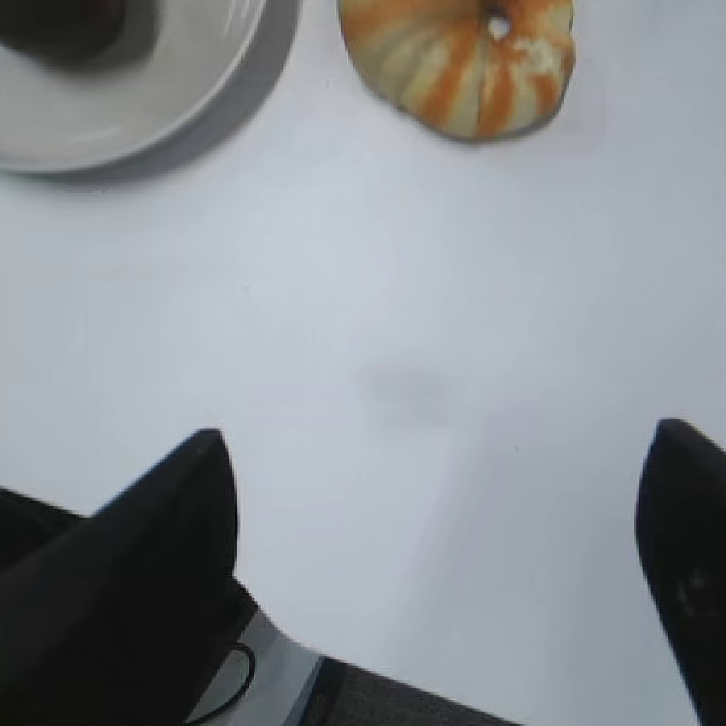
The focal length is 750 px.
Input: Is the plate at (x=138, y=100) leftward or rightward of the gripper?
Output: left
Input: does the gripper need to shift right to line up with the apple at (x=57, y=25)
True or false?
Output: false
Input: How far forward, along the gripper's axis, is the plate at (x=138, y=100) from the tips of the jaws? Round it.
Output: 25 centimeters
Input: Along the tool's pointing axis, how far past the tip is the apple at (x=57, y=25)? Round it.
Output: 23 centimeters
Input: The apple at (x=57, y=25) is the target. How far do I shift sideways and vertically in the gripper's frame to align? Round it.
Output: left 15 centimeters; up 6 centimeters
